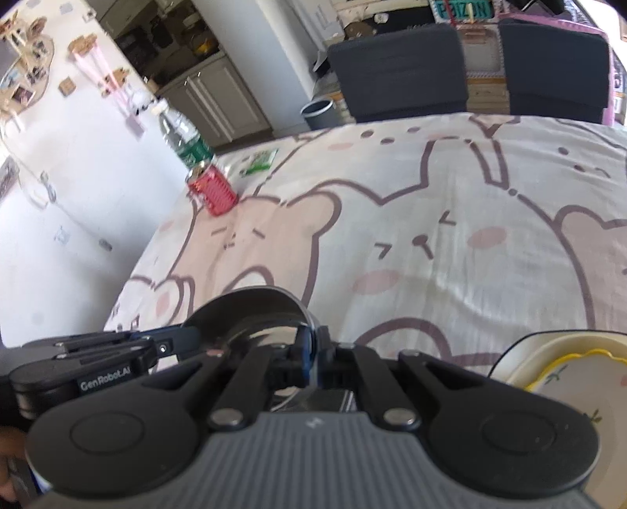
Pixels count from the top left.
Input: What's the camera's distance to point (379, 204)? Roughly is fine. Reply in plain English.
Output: The depth is 0.37 m.
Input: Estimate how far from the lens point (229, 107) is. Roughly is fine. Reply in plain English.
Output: About 2.09 m.
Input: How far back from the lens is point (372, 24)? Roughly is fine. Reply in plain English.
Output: That's 1.29 m.
